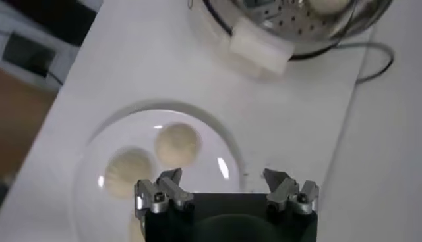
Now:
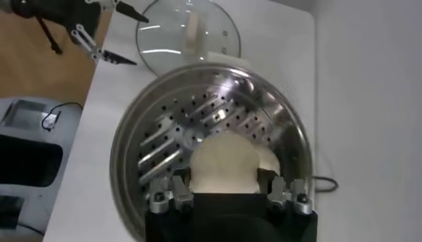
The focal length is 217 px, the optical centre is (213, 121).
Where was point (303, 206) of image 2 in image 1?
on the gripper
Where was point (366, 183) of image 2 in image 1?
out of view
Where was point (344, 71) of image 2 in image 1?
out of view
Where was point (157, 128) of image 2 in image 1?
out of view
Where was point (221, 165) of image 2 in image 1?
out of view
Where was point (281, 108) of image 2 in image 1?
out of view
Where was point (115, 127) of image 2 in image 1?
out of view
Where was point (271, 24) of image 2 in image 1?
out of view
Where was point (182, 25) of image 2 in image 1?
out of view
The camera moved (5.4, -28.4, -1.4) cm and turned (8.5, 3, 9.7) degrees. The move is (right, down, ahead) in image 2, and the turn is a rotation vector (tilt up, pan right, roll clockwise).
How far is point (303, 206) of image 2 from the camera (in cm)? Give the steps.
Same point in image 1: it moves with the camera, so can't triangulate
Depth: about 14.4 cm
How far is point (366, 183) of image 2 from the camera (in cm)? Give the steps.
Same point in image 1: out of view, so can't triangulate
Depth: about 42.9 cm
